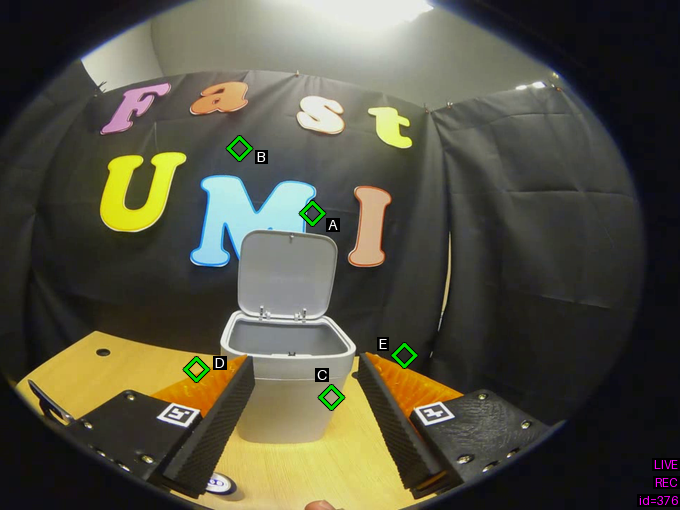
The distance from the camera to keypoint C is 31.1 centimeters.
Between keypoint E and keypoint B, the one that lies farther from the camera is keypoint E.
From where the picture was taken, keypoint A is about 69.5 centimeters away.
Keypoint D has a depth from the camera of 50.4 centimeters.
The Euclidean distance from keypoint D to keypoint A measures 67.7 centimeters.
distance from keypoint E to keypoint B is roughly 111.4 centimeters
